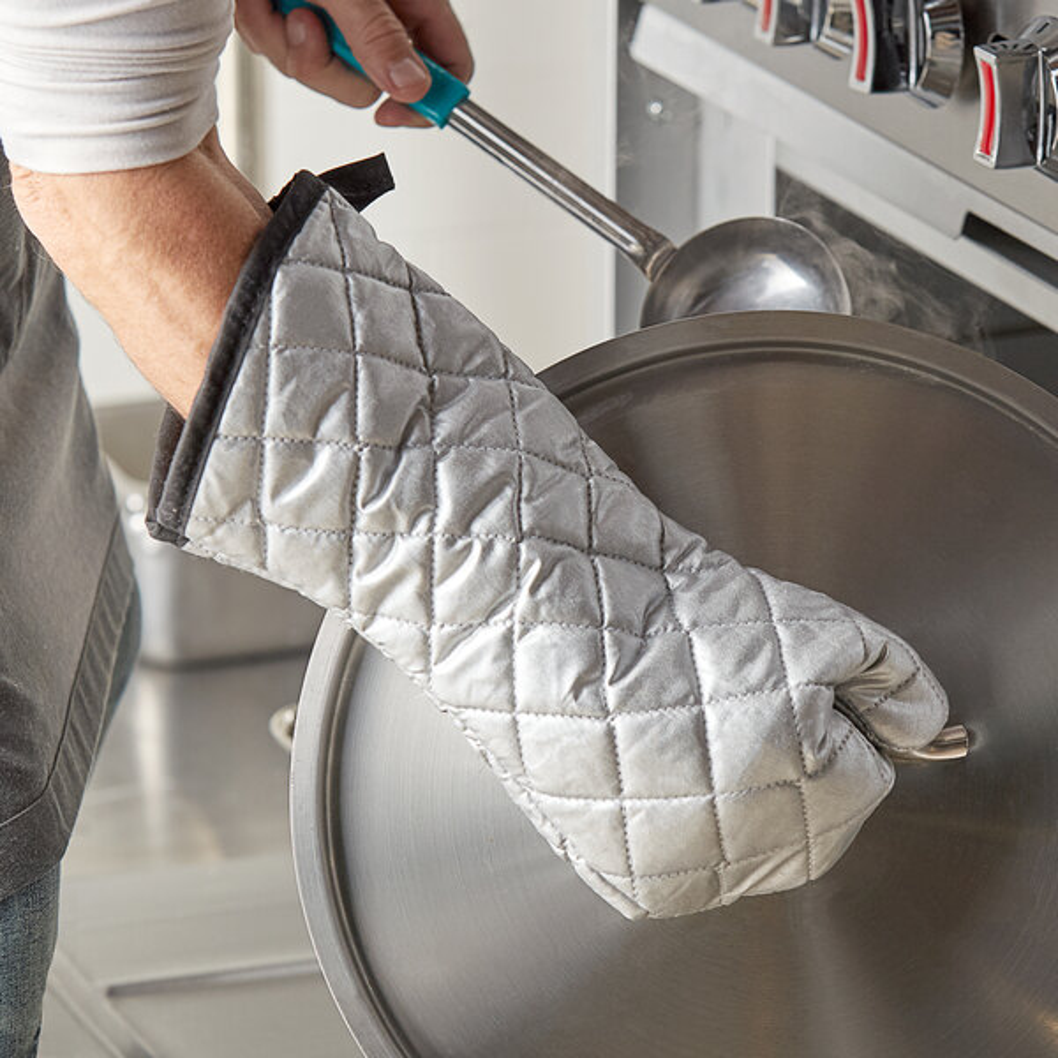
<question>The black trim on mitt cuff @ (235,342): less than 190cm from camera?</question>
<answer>yes</answer>
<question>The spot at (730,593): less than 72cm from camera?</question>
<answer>no</answer>
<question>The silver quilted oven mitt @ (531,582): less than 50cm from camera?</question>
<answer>no</answer>
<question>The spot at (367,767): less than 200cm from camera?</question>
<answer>yes</answer>
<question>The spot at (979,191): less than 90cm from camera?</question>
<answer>no</answer>
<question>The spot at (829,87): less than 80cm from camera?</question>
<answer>no</answer>
